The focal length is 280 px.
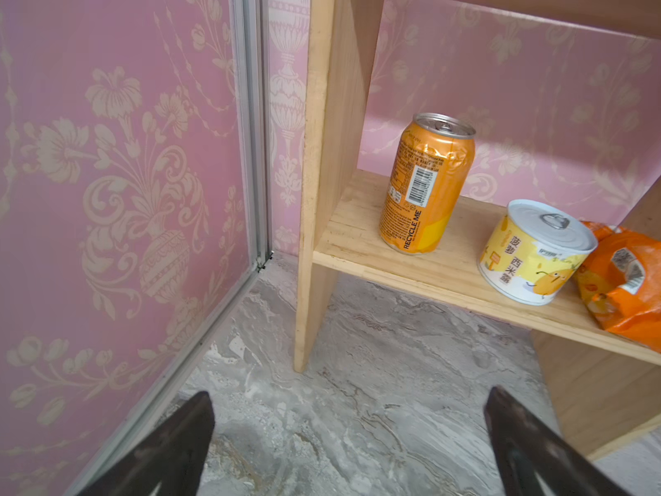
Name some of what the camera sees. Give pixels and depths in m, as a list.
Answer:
- orange bag (652,291): 0.196 m
- orange can (425,184): 0.222 m
- yellow tin (531,253): 0.218 m

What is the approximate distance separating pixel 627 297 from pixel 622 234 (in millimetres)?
64

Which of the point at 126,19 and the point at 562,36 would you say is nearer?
the point at 126,19

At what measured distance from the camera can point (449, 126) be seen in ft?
0.721

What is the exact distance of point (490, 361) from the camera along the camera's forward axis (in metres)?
0.441

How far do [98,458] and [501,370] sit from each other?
0.537m

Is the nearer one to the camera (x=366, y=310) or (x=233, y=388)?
(x=233, y=388)

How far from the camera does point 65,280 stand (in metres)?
0.274

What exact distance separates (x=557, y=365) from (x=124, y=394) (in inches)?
23.81

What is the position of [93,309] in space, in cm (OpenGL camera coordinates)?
(-24.3, -5.9, -30.7)

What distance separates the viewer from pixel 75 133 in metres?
0.248

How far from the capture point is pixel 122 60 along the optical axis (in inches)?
10.42

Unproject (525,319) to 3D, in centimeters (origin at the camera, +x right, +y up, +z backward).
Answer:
(17.4, -5.9, -23.6)

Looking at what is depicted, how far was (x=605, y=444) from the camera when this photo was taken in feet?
0.992

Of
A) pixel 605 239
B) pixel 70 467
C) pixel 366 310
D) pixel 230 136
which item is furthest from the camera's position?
pixel 366 310

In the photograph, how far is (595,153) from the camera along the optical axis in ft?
1.104

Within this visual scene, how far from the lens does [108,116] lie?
0.877 ft

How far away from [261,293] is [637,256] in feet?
1.572
